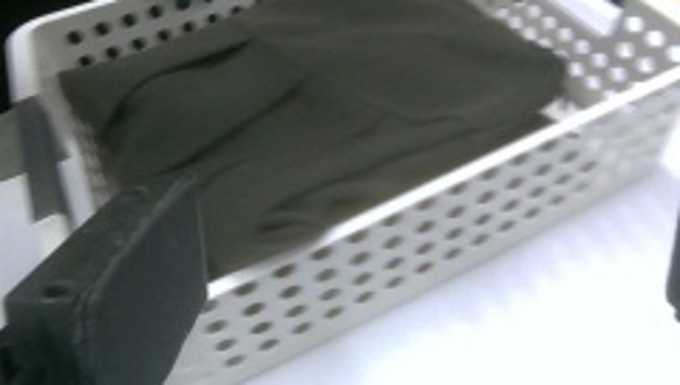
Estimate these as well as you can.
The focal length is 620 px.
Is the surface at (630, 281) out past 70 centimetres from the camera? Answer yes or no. No.
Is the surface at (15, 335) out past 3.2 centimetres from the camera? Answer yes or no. Yes.
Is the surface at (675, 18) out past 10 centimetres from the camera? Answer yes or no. Yes.
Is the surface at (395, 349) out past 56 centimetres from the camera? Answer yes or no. No.
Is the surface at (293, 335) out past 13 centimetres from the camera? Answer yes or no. Yes.
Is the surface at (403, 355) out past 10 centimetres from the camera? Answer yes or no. Yes.
